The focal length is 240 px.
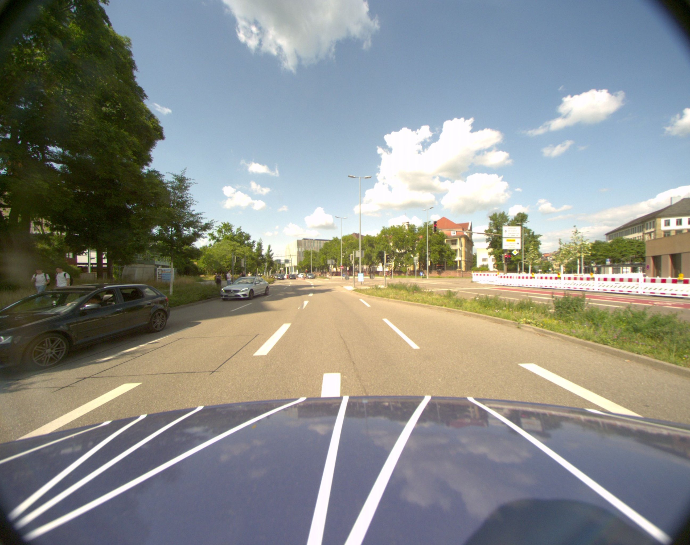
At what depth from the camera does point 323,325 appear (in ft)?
25.1

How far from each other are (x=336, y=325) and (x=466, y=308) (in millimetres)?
5404

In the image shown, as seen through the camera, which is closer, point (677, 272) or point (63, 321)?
point (63, 321)

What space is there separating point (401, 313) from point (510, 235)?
21.9 m

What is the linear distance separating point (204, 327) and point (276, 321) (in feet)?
7.57

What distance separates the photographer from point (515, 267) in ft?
251

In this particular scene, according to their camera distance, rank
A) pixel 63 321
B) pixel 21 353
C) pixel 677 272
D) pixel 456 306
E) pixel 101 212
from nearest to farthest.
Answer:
pixel 21 353
pixel 63 321
pixel 456 306
pixel 101 212
pixel 677 272

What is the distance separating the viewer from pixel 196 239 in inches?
517

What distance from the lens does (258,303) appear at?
1394 cm

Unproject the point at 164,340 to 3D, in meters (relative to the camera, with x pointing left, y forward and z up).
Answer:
(4.86, 6.45, -1.75)

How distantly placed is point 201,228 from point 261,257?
18.7m

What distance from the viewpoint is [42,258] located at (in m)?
19.6

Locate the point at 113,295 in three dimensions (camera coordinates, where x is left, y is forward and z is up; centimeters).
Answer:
(563, 585, -49)

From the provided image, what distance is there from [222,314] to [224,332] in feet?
12.2

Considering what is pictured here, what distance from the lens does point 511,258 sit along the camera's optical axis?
75.2 metres

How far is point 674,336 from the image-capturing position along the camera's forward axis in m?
4.50

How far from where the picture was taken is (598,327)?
219 inches

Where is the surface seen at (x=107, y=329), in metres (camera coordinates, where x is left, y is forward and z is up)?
(5.31, 5.38, -1.21)

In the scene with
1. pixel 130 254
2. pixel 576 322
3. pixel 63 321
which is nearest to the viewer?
pixel 63 321

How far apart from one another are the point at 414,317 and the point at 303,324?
3.82 meters

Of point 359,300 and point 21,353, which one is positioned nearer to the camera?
point 21,353

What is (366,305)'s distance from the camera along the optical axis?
11919 millimetres

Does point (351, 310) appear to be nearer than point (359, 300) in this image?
Yes
